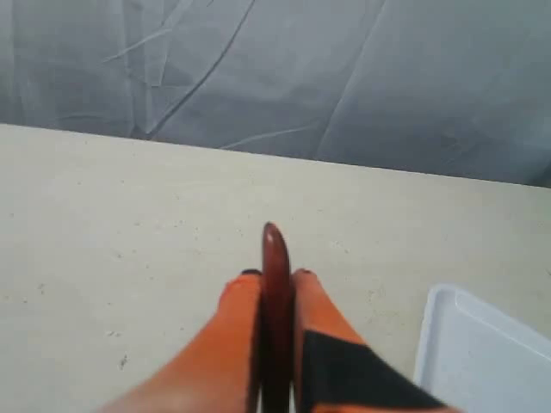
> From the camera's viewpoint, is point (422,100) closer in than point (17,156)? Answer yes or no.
No.
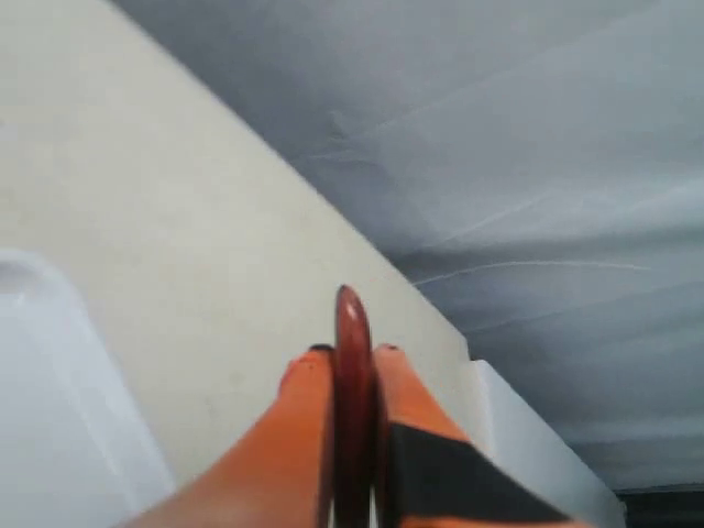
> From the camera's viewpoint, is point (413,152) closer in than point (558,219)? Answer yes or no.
Yes.
